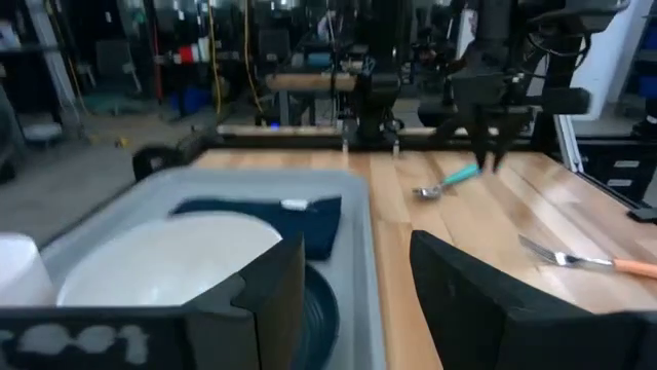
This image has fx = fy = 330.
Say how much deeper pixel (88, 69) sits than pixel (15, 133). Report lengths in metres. Approximately 0.95 meters
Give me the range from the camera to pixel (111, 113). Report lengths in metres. Approximately 4.53 meters
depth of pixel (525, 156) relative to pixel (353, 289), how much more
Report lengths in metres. Approximately 0.36 meters
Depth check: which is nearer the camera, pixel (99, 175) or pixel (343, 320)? Pixel (343, 320)
